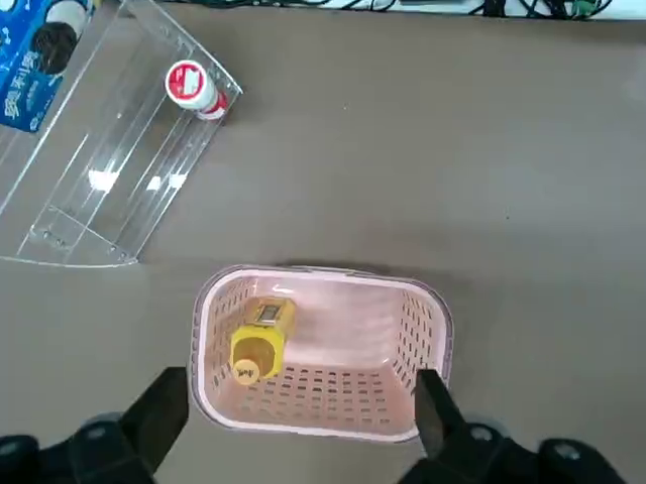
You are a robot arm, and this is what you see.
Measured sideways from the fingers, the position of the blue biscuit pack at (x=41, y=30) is 24.9 cm left.
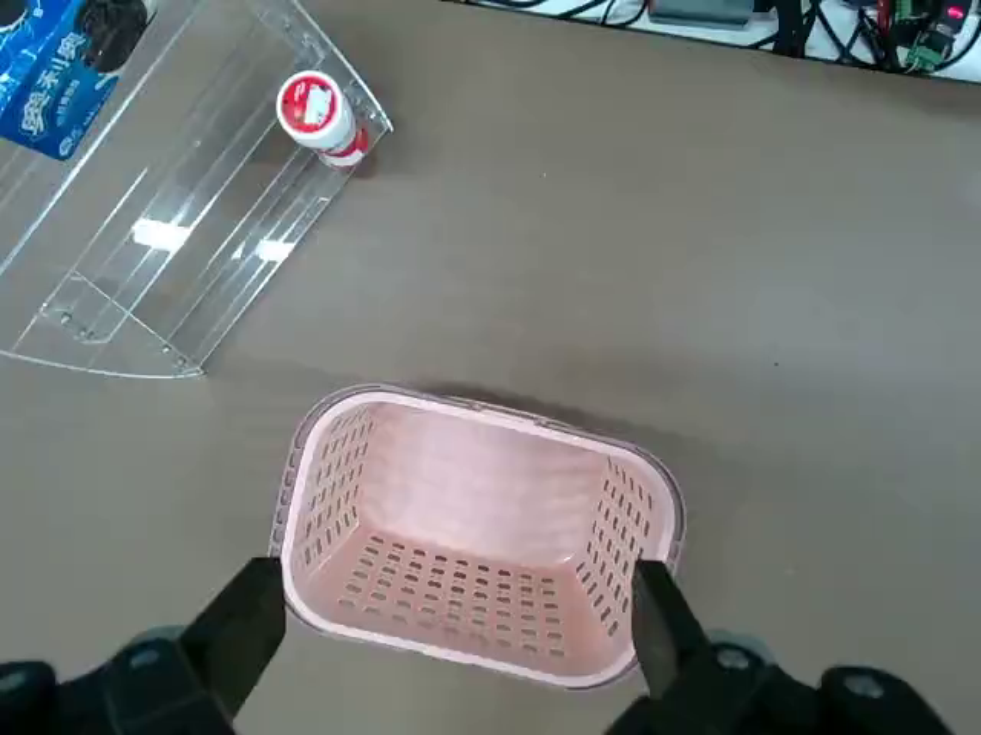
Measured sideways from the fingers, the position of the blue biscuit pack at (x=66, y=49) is 24.0 cm left.
